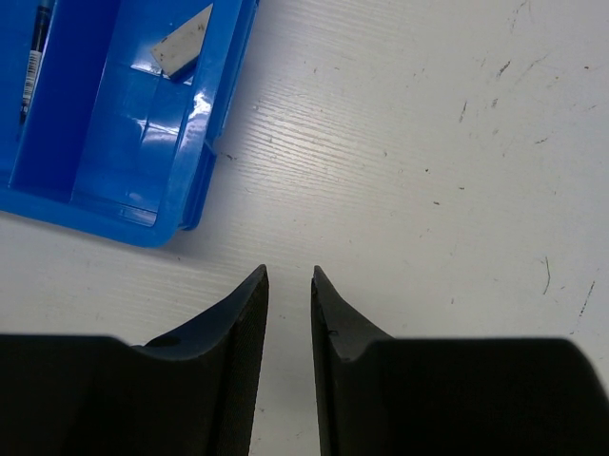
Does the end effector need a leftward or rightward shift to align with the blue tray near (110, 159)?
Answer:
left
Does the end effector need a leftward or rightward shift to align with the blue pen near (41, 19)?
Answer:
left
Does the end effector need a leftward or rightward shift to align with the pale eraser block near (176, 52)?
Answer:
left
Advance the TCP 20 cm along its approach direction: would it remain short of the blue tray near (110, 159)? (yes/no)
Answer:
No
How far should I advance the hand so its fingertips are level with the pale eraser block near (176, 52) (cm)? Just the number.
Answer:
16
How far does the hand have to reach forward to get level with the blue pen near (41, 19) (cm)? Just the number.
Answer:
17
